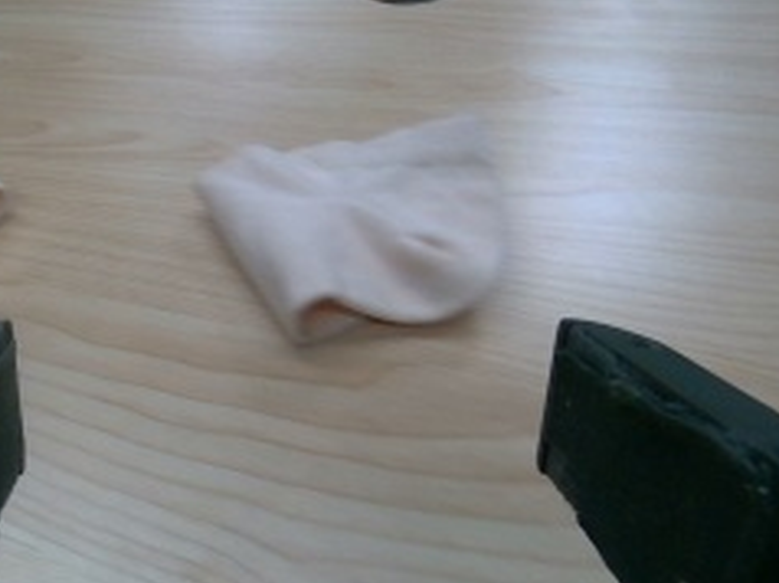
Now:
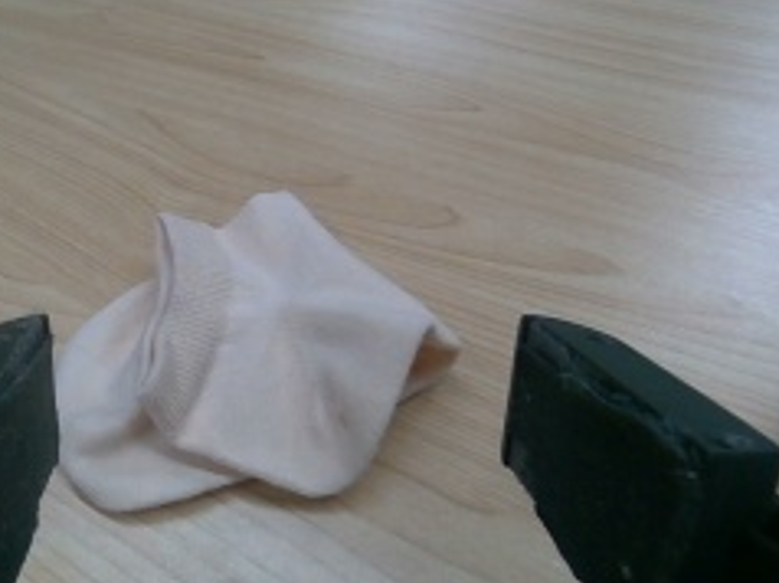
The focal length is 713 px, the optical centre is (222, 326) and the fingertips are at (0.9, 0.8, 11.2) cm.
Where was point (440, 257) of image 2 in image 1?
[28, 150]
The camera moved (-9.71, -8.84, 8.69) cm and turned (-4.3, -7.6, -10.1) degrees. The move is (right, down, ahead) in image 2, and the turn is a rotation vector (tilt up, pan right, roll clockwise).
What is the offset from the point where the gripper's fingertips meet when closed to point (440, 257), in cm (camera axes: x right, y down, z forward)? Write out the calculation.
In image 1: (28, 150)
Lens distortion: small
With the camera's turn undone = (28, 150) rotated by (4.3, 7.6, 10.1) degrees = (161, 74)
Disparity in x = 161 − 440 = -279 px
Pixels from centre = 161 − 222 = -61 px
Depth = (focal length × move right − pixels from centre × move ahead) ÷ disparity = (713 × (-9.71) − (-61) × 8.69) ÷ (-279) = (-6923.23 − (-530.09)) ÷ (-279) = -6393.14 ÷ (-279) = 22.9 cm
Right of the camera = (x − centre x) × depth ÷ focal length = (440 − 222) × 22.9 ÷ 713 = 7.0 cm
Down from the camera = (y − centre y) × depth ÷ focal length = (257 − 326) × 22.9 ÷ 713 = -2.2 cm
Offset = (right, down, depth) − fingertips = (7.0, -2.2, 22.9) − (0.9, 0.8, 11.2) = (6.1, -3.0, 11.7) cm
If I closed now, would that point be between the fingertips? no
